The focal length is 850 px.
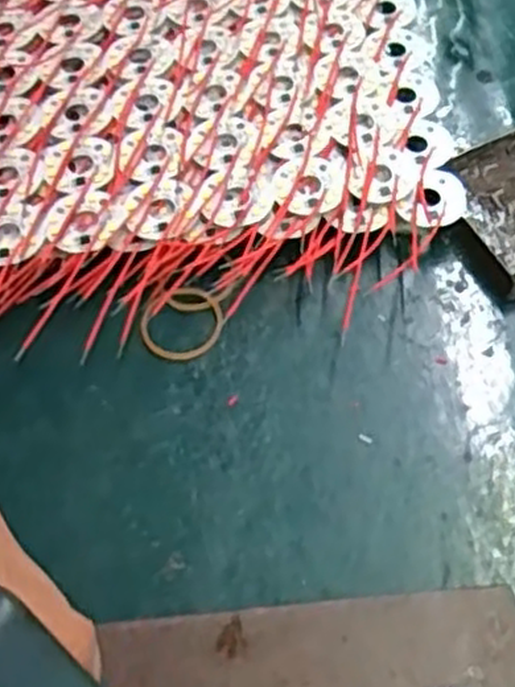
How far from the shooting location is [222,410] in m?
0.334

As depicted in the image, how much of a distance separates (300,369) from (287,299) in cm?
3.2

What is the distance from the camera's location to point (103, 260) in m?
0.349

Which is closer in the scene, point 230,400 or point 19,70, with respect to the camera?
point 230,400

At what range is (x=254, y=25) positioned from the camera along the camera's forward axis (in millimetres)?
403

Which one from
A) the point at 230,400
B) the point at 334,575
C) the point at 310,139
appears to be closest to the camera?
the point at 334,575

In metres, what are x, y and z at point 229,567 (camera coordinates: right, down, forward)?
(-0.009, 0.077, 0.306)

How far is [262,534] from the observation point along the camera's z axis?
1.024 ft

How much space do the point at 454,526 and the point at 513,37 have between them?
25.8cm

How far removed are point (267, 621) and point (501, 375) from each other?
131mm

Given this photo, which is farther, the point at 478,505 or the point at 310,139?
the point at 310,139

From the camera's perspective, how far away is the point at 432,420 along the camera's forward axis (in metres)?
0.327

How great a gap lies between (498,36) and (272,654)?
1.037 ft

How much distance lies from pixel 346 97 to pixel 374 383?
0.136 metres

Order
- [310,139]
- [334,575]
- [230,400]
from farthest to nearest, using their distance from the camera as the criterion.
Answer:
[310,139]
[230,400]
[334,575]

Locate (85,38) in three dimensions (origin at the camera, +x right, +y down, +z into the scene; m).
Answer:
(-0.081, -0.144, 0.402)

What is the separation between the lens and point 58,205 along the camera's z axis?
0.358 m

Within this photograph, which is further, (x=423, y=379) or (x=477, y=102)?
(x=477, y=102)

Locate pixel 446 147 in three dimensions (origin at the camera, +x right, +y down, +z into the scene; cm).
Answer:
(8.6, -8.9, 37.4)

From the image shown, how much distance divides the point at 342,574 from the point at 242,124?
0.640 feet

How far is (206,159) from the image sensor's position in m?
0.363

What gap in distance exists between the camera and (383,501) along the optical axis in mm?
312

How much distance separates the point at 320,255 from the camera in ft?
1.142
